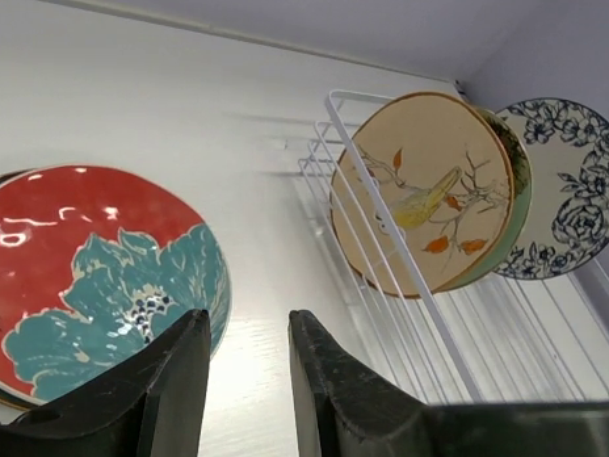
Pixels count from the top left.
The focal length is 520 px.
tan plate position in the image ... <421, 189>
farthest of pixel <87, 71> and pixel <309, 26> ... pixel <309, 26>
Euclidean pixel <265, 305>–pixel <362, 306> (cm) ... 11.9
